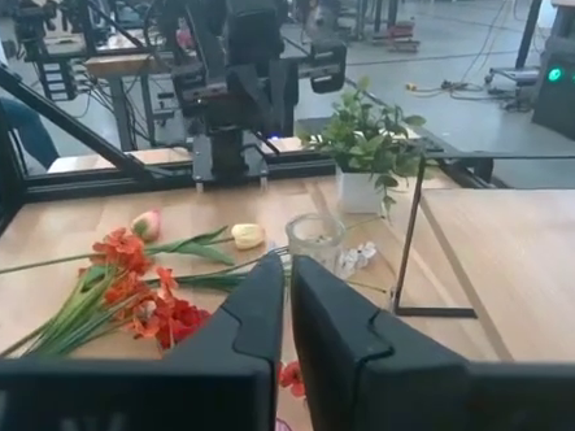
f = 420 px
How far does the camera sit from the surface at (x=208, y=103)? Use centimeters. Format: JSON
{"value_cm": 45.5}
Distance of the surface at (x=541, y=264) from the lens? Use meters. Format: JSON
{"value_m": 0.291}
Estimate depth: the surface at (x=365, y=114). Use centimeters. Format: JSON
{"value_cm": 58.2}
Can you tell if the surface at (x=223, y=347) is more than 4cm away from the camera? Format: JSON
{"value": true}
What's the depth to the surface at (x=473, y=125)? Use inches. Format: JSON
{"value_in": 133.1}
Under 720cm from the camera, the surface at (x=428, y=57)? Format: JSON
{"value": true}
